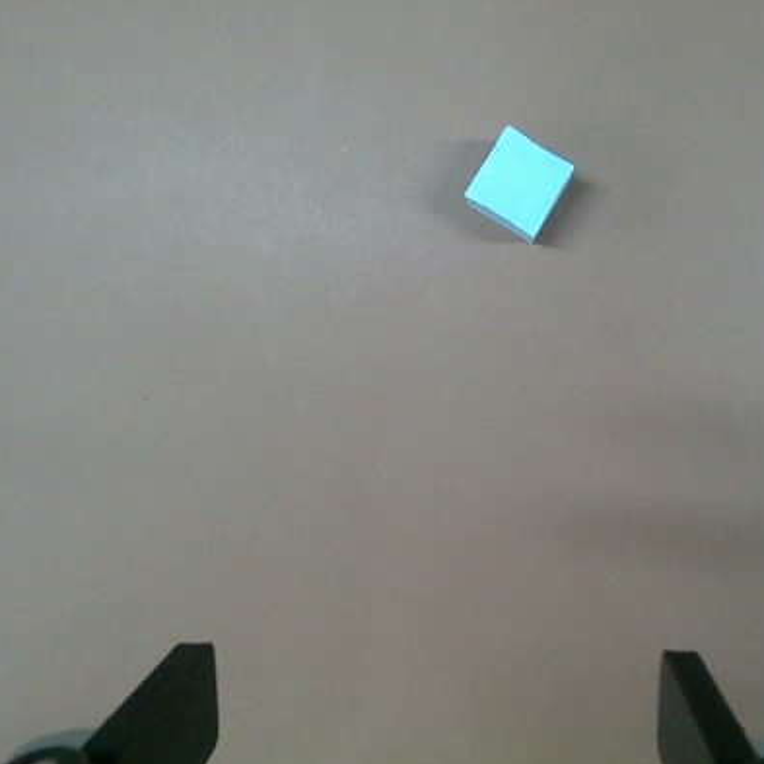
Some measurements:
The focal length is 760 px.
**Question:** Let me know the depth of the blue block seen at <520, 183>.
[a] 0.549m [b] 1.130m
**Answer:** a

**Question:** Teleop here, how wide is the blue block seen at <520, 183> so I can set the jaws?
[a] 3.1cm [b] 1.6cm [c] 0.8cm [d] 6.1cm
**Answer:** d

